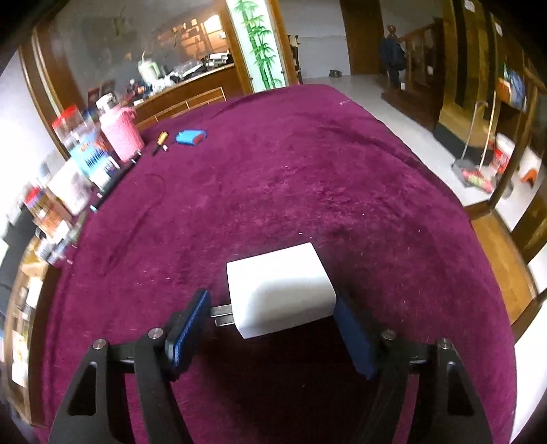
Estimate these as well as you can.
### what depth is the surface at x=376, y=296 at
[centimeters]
12.5

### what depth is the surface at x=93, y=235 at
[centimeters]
25.8

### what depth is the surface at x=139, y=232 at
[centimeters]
22.7

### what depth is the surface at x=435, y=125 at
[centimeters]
140.0

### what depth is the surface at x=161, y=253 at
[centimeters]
19.5

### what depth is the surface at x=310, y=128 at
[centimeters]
29.1

